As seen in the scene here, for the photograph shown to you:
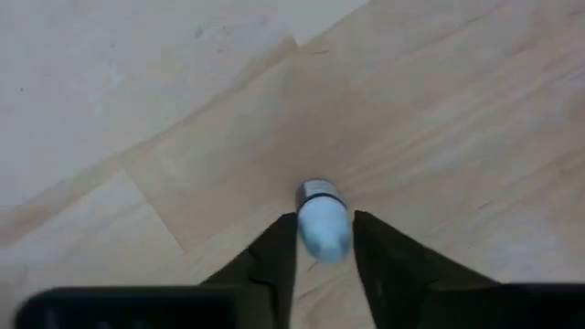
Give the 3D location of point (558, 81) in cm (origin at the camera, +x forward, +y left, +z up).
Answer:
(11.1, -10.0, 3.2)

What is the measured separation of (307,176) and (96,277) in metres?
0.114

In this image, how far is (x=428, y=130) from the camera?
0.386 ft

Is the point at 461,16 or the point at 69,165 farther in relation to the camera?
the point at 69,165

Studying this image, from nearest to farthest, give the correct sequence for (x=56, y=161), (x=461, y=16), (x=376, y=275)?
1. (x=376, y=275)
2. (x=461, y=16)
3. (x=56, y=161)

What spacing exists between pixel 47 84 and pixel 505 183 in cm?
19.3

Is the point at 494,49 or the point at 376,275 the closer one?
the point at 376,275

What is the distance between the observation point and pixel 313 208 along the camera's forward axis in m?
0.095

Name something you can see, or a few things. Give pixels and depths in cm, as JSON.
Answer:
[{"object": "white-capped food coloring bottle", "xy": [324, 224], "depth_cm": 9.0}]

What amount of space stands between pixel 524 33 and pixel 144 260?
0.602ft

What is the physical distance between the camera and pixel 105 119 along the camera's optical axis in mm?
123

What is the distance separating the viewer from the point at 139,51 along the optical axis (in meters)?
0.116

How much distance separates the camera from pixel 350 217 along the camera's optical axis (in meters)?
0.127

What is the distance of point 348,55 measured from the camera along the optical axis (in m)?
0.113

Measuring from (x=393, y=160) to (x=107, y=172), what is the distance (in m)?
0.123

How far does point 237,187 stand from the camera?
127 mm

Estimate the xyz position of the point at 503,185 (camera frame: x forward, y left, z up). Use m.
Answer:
(0.121, -0.086, -0.007)

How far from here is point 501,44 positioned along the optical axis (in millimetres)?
109
